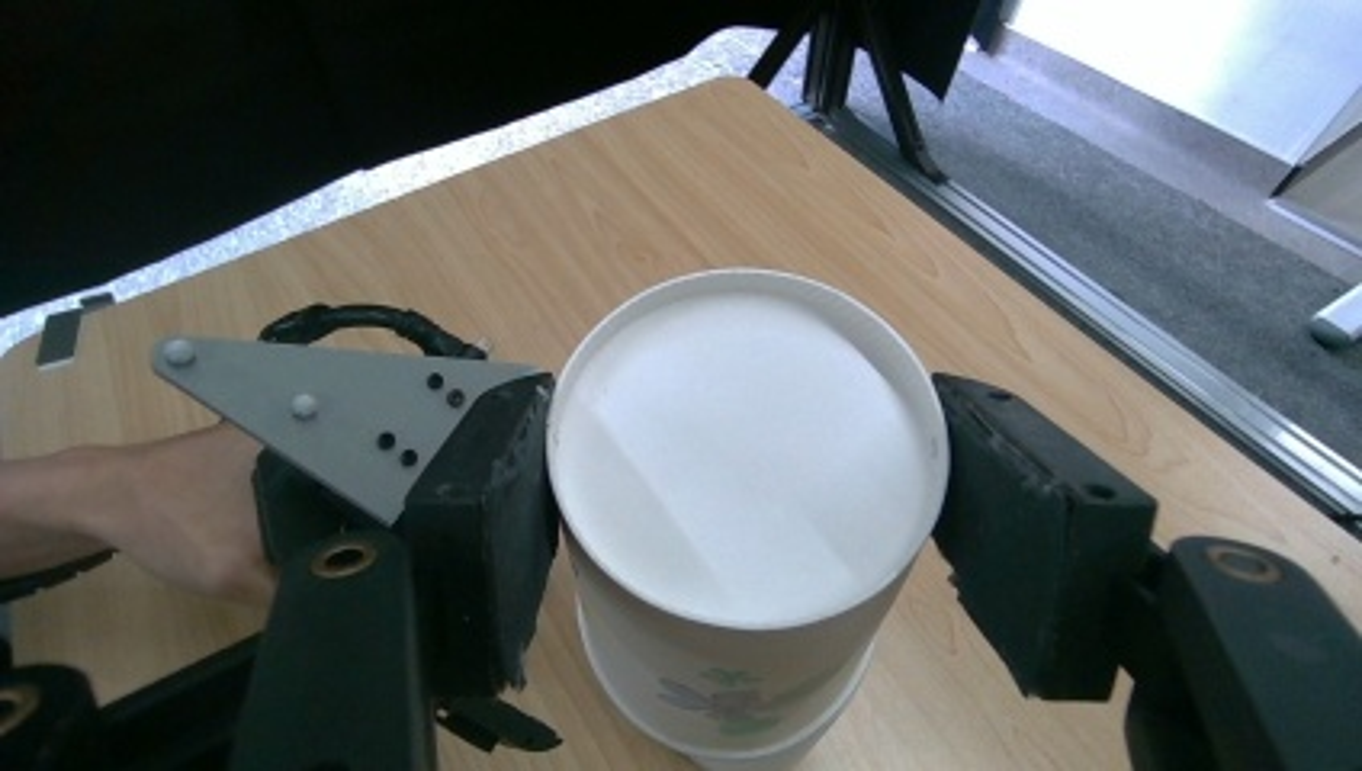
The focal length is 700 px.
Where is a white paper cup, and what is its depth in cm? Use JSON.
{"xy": [750, 454], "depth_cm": 9.0}
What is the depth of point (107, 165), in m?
1.040
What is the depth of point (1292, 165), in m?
1.402
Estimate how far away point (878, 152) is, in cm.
154.4
